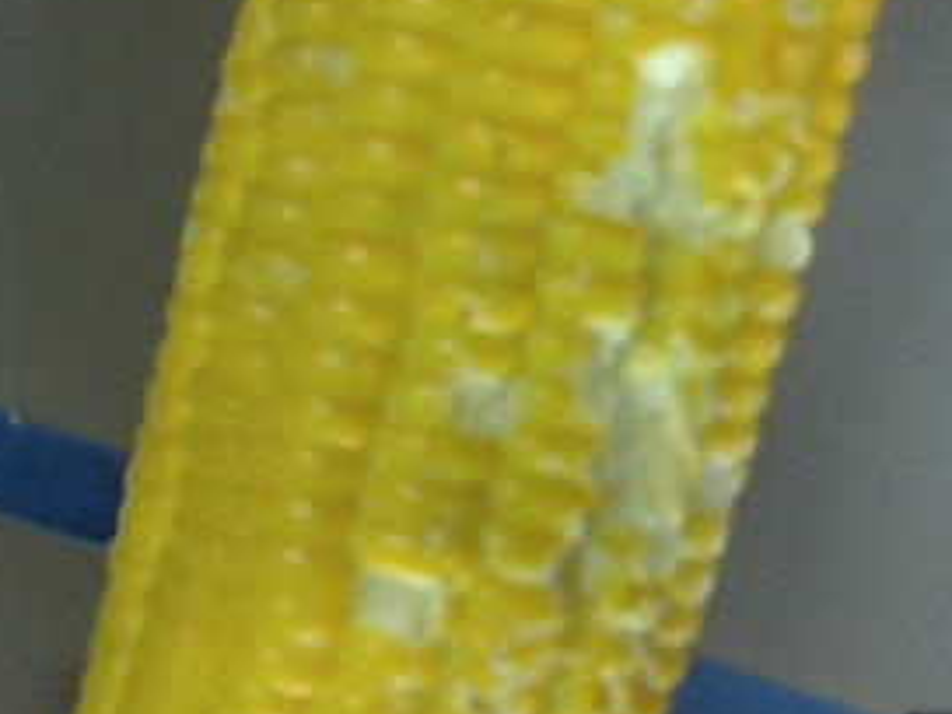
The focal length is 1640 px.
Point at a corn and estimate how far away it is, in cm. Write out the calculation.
Position in the image: (561, 5)
Endpoints: (177, 291), (751, 448)
Size in pixels = √((751 - 177)² + (448 - 291)²) = 595 px
Physical size ≈ 4.8 cm
Depth = focal length × physical size / size in pixels = 1640 × 4.8 / 595 = 13.2 cm
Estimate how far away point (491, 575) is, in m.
0.126
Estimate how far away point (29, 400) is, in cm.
17.6
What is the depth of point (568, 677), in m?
0.127
